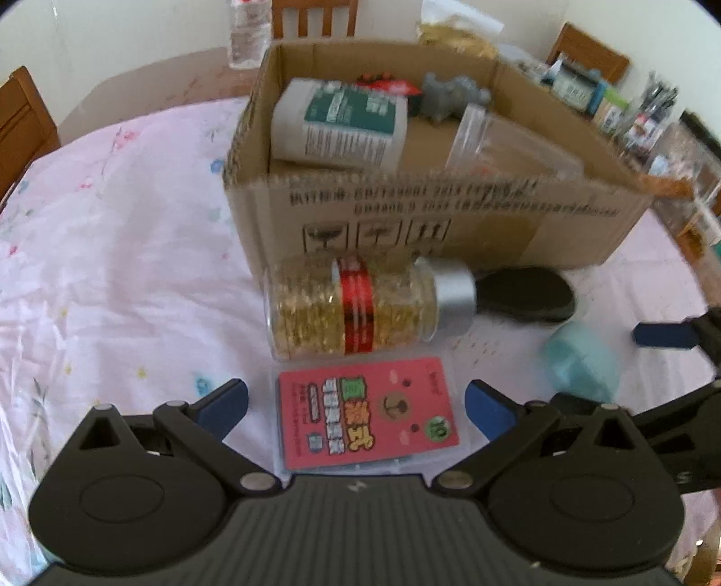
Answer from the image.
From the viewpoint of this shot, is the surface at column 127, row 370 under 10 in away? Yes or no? Yes.
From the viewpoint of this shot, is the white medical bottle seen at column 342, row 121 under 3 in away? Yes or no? No.
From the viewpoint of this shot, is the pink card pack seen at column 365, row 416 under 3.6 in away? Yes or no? No.
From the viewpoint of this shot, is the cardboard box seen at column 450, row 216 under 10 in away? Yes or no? Yes.
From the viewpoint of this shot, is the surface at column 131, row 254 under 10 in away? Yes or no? Yes.
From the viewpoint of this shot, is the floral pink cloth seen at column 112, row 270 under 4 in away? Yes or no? No.
